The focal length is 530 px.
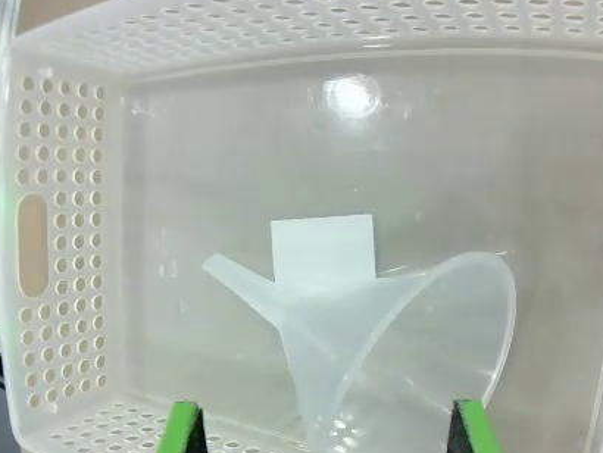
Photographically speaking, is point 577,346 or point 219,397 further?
point 219,397

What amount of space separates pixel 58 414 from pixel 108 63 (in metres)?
0.195

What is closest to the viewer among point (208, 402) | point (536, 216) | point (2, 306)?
point (536, 216)

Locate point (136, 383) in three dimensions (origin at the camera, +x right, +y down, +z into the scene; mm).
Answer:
(-101, 93, 301)

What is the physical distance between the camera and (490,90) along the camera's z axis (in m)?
0.199

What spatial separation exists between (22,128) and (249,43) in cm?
12.3

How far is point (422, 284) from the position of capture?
20.9 centimetres

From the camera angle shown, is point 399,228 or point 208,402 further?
point 208,402

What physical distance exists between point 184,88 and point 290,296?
12.3 centimetres

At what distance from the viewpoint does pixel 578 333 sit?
18.5cm

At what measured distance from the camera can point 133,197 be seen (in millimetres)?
294

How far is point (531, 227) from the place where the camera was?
194mm

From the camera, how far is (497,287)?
0.655ft

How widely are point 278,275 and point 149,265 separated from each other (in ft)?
0.280

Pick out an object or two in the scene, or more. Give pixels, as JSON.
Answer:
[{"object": "clear funnel", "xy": [425, 347]}]

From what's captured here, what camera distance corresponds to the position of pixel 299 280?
0.800 ft

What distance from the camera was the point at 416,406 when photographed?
0.686ft

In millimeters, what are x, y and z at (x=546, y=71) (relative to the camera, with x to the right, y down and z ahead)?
(95, -63, 188)
